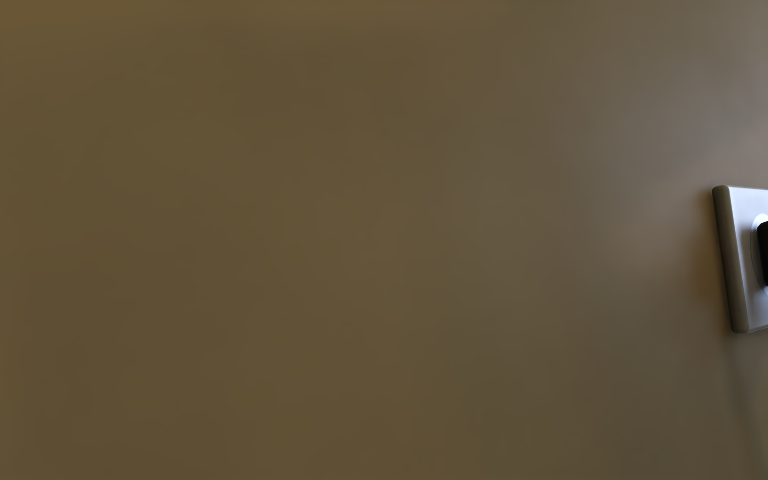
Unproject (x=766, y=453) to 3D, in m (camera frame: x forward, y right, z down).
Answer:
(0.296, 0.220, 0.123)

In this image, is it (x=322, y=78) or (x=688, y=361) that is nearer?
(x=322, y=78)

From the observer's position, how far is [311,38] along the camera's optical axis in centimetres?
15.9

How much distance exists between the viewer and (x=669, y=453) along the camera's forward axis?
241 millimetres

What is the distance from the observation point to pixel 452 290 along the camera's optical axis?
0.178 meters

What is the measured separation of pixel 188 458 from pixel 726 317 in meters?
0.290

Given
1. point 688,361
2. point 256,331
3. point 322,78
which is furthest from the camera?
point 688,361

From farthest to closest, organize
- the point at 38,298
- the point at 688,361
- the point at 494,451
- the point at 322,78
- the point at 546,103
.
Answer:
the point at 688,361
the point at 546,103
the point at 494,451
the point at 322,78
the point at 38,298

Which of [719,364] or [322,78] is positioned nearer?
[322,78]

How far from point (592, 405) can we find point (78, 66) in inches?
8.40

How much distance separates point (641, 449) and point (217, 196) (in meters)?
0.211

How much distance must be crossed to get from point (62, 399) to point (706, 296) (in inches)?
11.64

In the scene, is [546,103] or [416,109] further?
[546,103]

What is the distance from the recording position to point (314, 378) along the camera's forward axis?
0.478 ft

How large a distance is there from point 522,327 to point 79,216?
0.492 feet

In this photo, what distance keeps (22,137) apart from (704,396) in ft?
1.002

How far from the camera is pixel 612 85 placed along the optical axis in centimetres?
25.2

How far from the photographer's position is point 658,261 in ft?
0.840

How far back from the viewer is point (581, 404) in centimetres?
21.0

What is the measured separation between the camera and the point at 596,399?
21.6cm

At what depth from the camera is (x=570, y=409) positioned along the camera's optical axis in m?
0.206

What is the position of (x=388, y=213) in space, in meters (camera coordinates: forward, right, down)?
(0.167, 0.001, -0.009)

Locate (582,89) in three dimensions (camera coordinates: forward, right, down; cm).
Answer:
(23.7, 9.1, -6.9)
